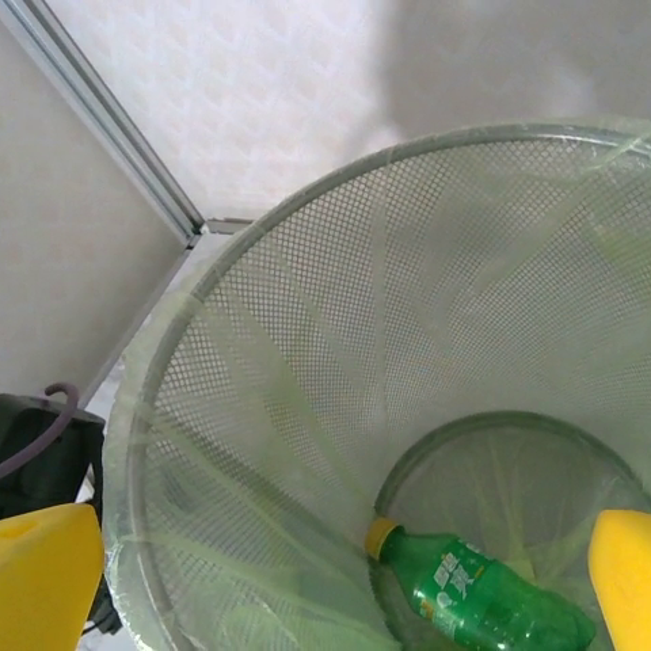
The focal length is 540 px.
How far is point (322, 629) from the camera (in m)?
0.267
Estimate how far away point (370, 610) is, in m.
0.363
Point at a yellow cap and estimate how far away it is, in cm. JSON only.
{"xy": [380, 528], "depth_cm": 41.2}
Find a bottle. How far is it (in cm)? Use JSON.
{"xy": [480, 604], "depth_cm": 34.0}
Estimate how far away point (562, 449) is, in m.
0.429
